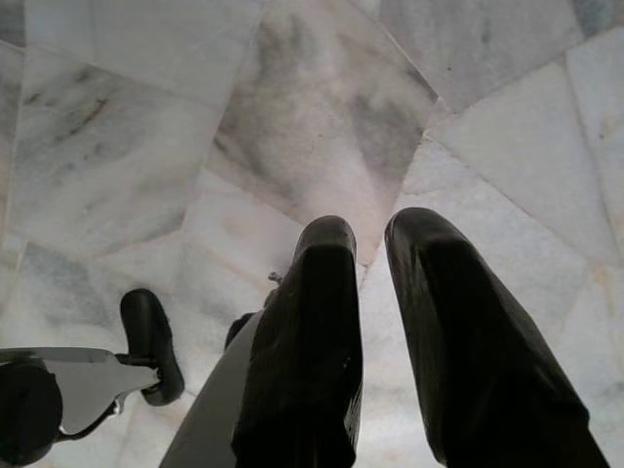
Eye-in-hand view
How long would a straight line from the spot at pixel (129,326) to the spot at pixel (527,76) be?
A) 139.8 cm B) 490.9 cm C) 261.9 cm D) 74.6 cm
D) 74.6 cm
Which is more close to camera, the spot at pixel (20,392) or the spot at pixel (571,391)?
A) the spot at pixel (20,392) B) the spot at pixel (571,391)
B) the spot at pixel (571,391)
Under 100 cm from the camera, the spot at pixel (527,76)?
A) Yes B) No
A) Yes
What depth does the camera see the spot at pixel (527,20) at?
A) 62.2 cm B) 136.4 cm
A) 62.2 cm
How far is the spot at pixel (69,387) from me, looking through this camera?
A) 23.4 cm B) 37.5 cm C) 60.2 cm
B) 37.5 cm
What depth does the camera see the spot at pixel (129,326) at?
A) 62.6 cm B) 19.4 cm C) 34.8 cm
A) 62.6 cm
